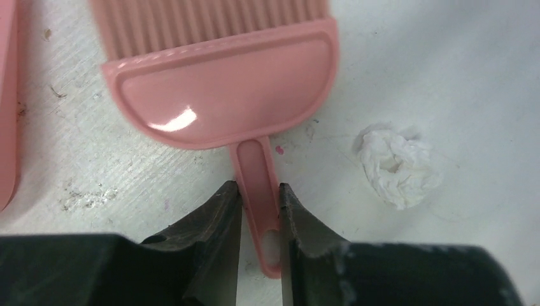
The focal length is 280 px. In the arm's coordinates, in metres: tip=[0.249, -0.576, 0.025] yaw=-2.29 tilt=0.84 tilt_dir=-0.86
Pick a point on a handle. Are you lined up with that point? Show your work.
Handle: pixel (258, 194)
Going straight down, the gripper lands at: (258, 187)
Gap right in the picture: about 0.000 m
Gap up in the picture: about -0.004 m
Picture right, in the arm's axes = (cos(yaw), sin(yaw)) = (cos(-2.29), sin(-2.29)) = (-0.659, -0.752)
Picture up, in the arm's axes = (-sin(yaw), cos(yaw)) = (0.752, -0.659)
Move = gap right * picture right + gap up * picture up = 0.000 * (-0.659, -0.752) + (-0.004) * (0.752, -0.659) = (-0.003, 0.003) m
New position = tip + move = (0.249, -0.576) + (-0.003, 0.003) = (0.246, -0.573) m
Length of the move = sqrt((-0.003)^2 + 0.003^2) = 0.004 m
Lined up (within 0.02 m)? 0.004 < 0.02, so yes
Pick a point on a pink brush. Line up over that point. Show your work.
Pink brush: pixel (223, 82)
Going straight down, the gripper lands at: (258, 187)
Gap right in the picture: about -0.019 m
Gap up in the picture: about 0.055 m
Picture right, in the arm's axes = (cos(yaw), sin(yaw)) = (cos(-2.29), sin(-2.29)) = (-0.659, -0.752)
Picture up, in the arm's axes = (-sin(yaw), cos(yaw)) = (0.752, -0.659)
Move = gap right * picture right + gap up * picture up = -0.019 * (-0.659, -0.752) + 0.055 * (0.752, -0.659) = (0.054, -0.022) m
New position = tip + move = (0.249, -0.576) + (0.054, -0.022) = (0.303, -0.598) m
Length of the move = sqrt(0.054^2 + (-0.022)^2) = 0.058 m
Lined up before the move (within 0.02 m)? 0.058 >= 0.02, so no
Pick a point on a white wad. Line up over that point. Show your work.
White wad: pixel (398, 164)
Going straight down, the gripper lands at: (258, 187)
Gap right in the picture: about 0.083 m
Gap up in the picture: about 0.013 m
Picture right, in the arm's axes = (cos(yaw), sin(yaw)) = (cos(-2.29), sin(-2.29)) = (-0.659, -0.752)
Picture up, in the arm's axes = (-sin(yaw), cos(yaw)) = (0.752, -0.659)
Move = gap right * picture right + gap up * picture up = 0.083 * (-0.659, -0.752) + 0.013 * (0.752, -0.659) = (-0.045, -0.071) m
New position = tip + move = (0.249, -0.576) + (-0.045, -0.071) = (0.204, -0.647) m
Length of the move = sqrt((-0.045)^2 + (-0.071)^2) = 0.084 m
Lined up before the move (within 0.02 m)? 0.084 >= 0.02, so no
